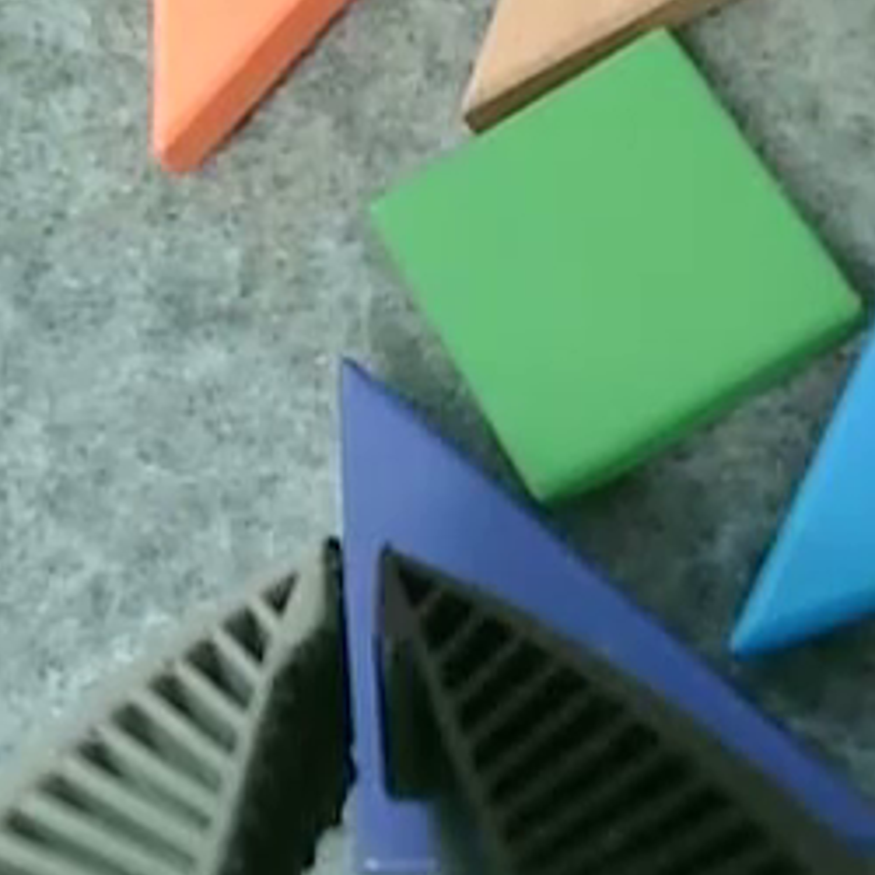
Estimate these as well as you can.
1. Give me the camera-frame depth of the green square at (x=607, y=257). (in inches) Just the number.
5.8
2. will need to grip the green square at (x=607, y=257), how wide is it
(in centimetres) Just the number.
3.4
